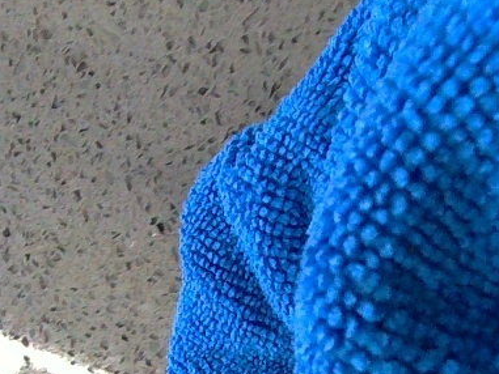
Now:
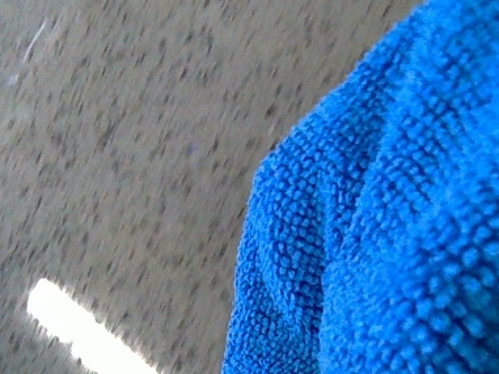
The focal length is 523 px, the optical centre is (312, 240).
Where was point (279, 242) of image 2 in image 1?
moved
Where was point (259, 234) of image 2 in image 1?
moved
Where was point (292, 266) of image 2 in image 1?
moved
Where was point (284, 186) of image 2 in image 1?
moved
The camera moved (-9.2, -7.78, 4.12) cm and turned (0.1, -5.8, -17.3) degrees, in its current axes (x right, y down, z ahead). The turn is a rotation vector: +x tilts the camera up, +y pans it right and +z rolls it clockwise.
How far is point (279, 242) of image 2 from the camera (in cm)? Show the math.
Same point in image 1: it moved, so can't triangulate
Depth: about 8.8 cm
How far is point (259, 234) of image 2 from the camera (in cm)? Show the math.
Same point in image 1: it moved, so can't triangulate
Depth: about 9.3 cm
